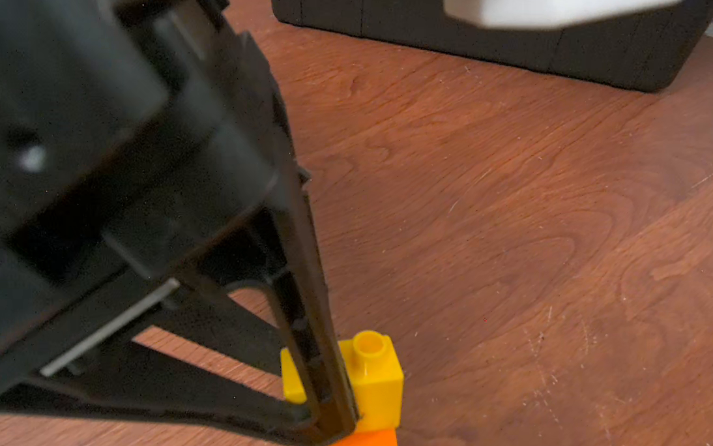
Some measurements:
Q1. Compute the norm of the vector from the surface at (436, 391) to the surface at (408, 100).
1: 140 mm 2: 245 mm 3: 80 mm
A1. 2

Q2. Compute the norm of the vector from the surface at (546, 363) to the surface at (396, 140).
1: 107 mm 2: 183 mm
A2. 2

Q3. Compute the norm of the vector from the surface at (595, 297) to the surface at (542, 175).
1: 45 mm 2: 216 mm 3: 21 mm 4: 98 mm
A3. 4

